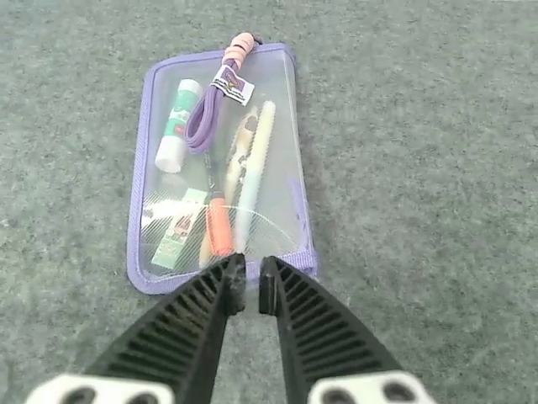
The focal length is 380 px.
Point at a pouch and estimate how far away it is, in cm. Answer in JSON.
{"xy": [285, 161], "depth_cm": 29.9}
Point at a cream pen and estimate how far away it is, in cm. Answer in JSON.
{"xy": [254, 168], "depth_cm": 29.6}
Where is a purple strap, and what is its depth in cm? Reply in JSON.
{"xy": [208, 114], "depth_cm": 29.3}
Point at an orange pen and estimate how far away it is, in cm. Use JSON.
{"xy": [217, 233], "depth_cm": 24.5}
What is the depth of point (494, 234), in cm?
26.0
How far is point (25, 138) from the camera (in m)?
0.32
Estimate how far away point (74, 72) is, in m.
0.36
